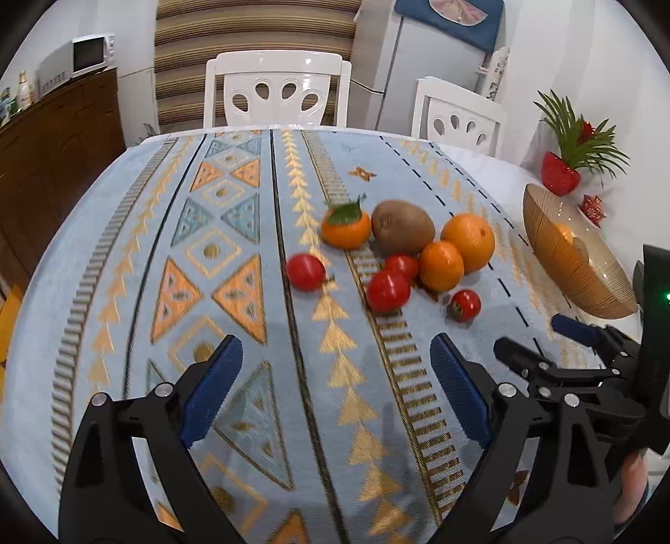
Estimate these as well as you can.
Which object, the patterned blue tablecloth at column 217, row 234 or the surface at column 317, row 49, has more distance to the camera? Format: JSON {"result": "surface at column 317, row 49"}
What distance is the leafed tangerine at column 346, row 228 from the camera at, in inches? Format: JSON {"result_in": 8.8}
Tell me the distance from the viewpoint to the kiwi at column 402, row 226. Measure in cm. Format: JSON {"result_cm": 21.4}
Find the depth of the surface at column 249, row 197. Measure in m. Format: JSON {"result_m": 0.283}
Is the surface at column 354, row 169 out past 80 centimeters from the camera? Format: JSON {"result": false}
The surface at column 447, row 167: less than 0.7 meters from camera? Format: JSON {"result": true}
